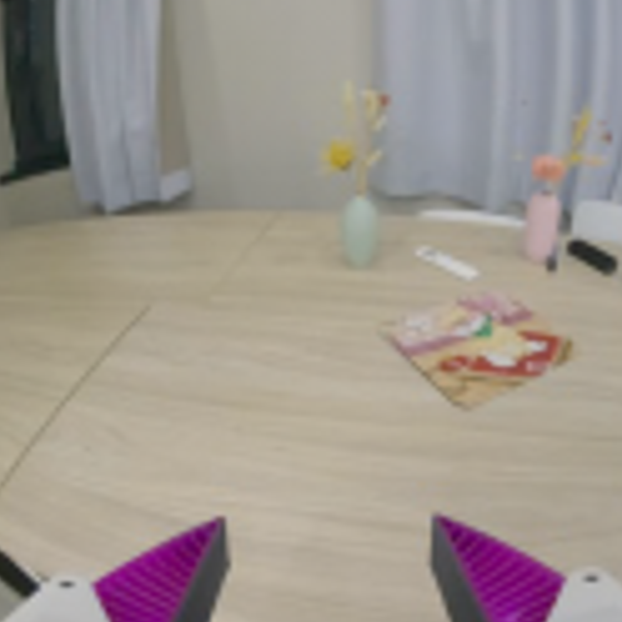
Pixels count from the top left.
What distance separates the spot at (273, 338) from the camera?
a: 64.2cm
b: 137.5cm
a
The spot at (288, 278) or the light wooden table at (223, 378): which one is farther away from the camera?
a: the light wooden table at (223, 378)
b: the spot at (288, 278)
b
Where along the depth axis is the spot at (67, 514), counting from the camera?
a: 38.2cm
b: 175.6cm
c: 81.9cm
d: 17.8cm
a
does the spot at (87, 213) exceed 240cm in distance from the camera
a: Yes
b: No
b
